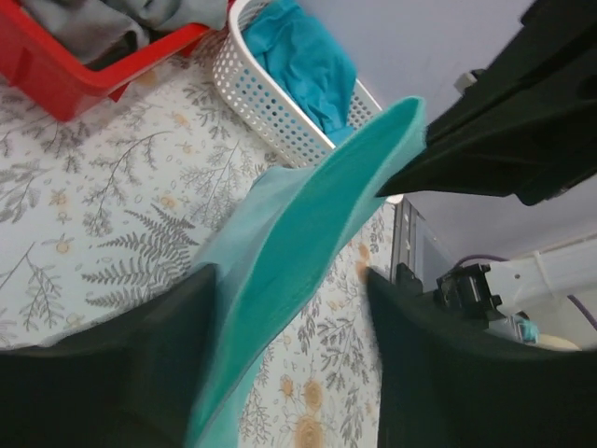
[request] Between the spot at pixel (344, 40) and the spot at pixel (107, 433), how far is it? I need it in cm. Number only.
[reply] 65.7
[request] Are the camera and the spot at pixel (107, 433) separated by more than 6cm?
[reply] Yep
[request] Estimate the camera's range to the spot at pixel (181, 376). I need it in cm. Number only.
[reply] 11.3
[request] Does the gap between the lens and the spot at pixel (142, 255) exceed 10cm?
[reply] Yep
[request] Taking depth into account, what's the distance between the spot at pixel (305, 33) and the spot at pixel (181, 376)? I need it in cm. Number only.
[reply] 59.2
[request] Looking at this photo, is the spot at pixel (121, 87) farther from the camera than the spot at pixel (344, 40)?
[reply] Nope
